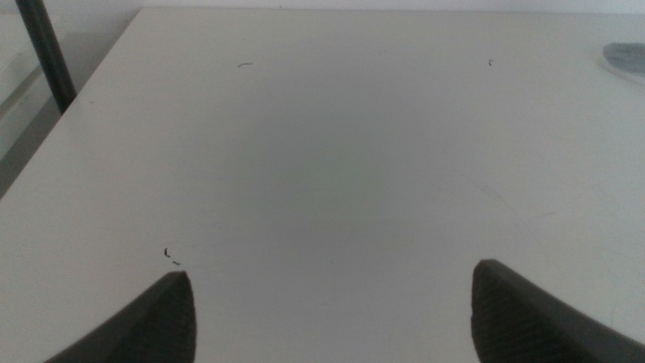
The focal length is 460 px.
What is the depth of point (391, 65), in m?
0.468
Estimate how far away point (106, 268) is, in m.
0.265
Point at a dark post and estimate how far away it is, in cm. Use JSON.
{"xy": [45, 54], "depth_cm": 37.7}
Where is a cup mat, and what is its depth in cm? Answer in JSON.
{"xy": [627, 58], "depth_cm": 47.8}
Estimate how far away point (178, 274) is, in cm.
11.4
